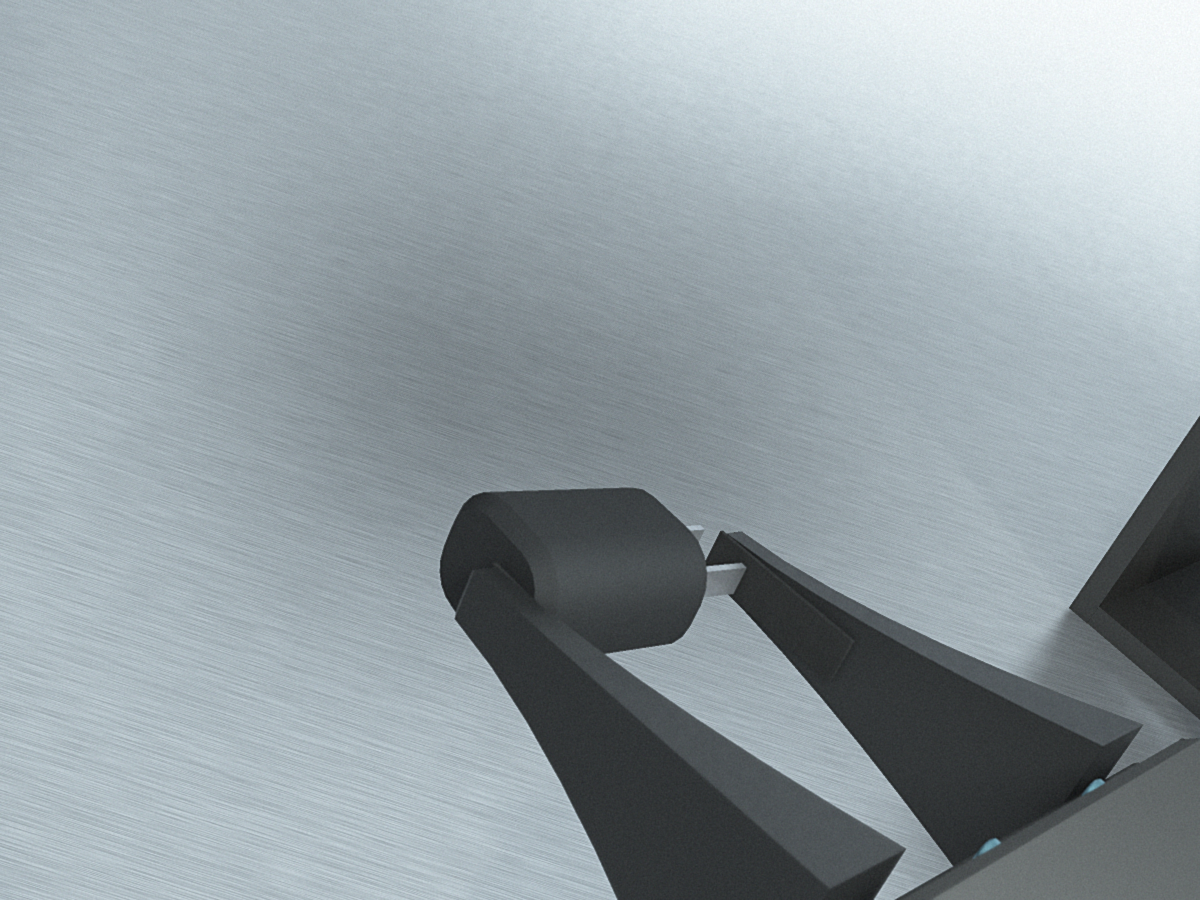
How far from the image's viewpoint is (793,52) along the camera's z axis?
1894 millimetres

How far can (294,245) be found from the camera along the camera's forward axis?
1031mm

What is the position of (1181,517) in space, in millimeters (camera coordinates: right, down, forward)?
(407, 47, 907)

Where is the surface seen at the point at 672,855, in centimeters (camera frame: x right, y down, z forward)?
(1.0, 5.3, 17.1)

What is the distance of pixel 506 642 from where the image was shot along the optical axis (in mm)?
201

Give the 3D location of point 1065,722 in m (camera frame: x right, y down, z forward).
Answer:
(0.076, 0.044, 0.211)

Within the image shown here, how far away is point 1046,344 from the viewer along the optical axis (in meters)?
1.311

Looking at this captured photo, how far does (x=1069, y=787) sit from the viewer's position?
0.209m

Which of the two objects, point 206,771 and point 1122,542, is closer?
point 206,771

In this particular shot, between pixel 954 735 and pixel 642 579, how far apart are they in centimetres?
6.0

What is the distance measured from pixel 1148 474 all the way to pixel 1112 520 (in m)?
0.113

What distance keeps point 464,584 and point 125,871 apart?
0.422m

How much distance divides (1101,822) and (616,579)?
8.1 centimetres

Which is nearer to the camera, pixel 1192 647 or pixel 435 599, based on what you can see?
pixel 435 599

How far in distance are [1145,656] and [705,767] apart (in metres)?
0.825

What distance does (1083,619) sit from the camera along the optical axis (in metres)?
0.933

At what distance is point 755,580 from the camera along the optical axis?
249 millimetres

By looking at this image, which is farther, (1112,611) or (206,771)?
(1112,611)

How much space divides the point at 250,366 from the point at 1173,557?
68.3 cm

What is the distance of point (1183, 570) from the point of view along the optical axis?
0.998 meters

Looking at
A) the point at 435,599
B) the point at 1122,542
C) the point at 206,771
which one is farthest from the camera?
the point at 1122,542

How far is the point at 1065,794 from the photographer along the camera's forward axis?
0.209 m

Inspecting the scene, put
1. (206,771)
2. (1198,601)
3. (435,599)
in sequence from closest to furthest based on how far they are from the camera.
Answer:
1. (206,771)
2. (435,599)
3. (1198,601)
